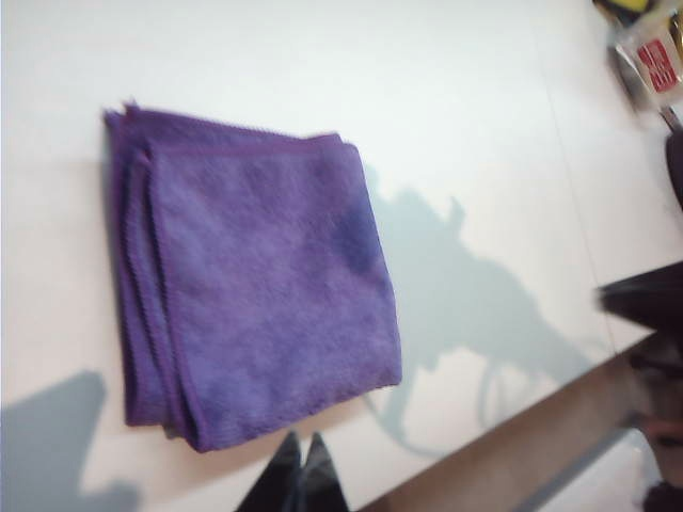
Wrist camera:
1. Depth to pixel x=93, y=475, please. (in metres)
0.20
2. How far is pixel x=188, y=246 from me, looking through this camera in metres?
0.23
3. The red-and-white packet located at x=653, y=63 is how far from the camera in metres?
0.66
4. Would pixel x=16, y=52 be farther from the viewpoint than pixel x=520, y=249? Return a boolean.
False
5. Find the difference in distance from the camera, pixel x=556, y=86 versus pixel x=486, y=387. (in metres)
0.18
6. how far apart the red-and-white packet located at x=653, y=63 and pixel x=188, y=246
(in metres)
0.70
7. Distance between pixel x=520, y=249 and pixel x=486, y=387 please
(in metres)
0.14
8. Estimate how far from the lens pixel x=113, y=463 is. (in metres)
0.21
